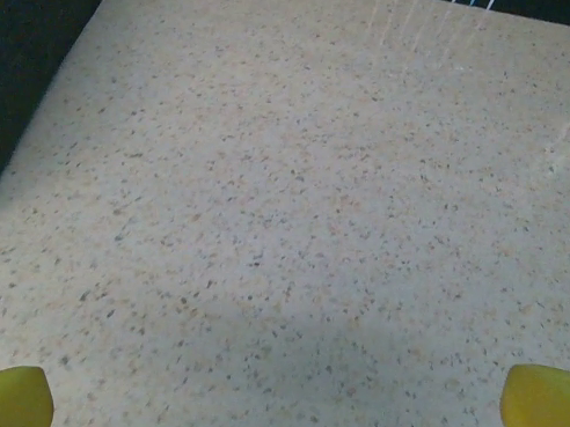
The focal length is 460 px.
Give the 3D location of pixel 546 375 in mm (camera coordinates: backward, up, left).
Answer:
(-83, -29, -47)

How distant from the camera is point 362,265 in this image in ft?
0.830

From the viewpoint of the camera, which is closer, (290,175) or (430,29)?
(290,175)

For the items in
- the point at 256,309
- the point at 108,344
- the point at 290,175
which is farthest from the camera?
the point at 290,175

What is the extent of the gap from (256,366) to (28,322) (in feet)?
0.351

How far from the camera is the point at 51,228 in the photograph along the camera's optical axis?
0.767ft

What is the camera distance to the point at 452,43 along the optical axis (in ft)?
1.381

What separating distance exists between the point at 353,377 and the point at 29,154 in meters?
0.220

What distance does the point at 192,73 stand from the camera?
1.090ft

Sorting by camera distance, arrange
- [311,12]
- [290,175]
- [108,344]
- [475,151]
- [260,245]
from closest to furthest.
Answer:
[108,344] → [260,245] → [290,175] → [475,151] → [311,12]

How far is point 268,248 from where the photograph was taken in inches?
9.83

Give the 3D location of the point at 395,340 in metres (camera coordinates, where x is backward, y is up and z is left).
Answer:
(-0.229, -0.064, -0.056)

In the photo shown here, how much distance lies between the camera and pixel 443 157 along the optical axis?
0.321 m

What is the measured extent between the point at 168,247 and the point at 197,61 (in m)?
0.167

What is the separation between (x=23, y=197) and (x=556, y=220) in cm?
32.7

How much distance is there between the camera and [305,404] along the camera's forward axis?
202 mm

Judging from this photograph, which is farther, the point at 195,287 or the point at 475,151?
the point at 475,151

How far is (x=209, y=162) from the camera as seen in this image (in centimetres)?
28.1

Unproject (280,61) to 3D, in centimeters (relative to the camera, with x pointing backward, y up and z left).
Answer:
(-35.9, 11.9, 0.3)

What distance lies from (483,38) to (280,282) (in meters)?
0.339

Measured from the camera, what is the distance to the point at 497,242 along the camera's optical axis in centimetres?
28.0

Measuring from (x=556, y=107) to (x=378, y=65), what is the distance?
153mm

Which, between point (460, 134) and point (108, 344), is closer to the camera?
point (108, 344)
